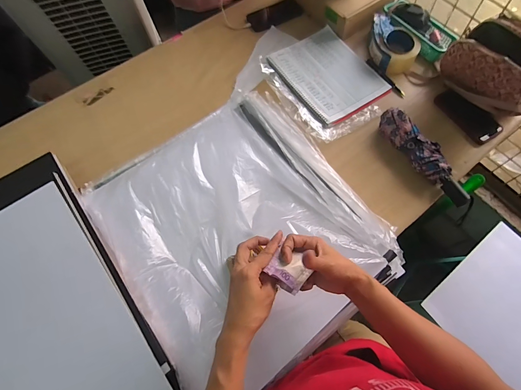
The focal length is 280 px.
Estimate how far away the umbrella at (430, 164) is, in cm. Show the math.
Edge pixels: (381, 114), (470, 202)
Real size ≈ 27.6 cm
Apparent size = √((470 - 381)² + (202 - 114)²) = 125 px
Distance = focal length · real size / apparent size = 280 · 27.6 / 125 = 61.8 cm
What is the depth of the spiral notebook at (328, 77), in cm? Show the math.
Edge pixels: (297, 42), (360, 111)
Real size ≈ 25.3 cm
Apparent size = √((360 - 297)² + (111 - 42)²) = 93 px
Distance = focal length · real size / apparent size = 280 · 25.3 / 93 = 76.2 cm
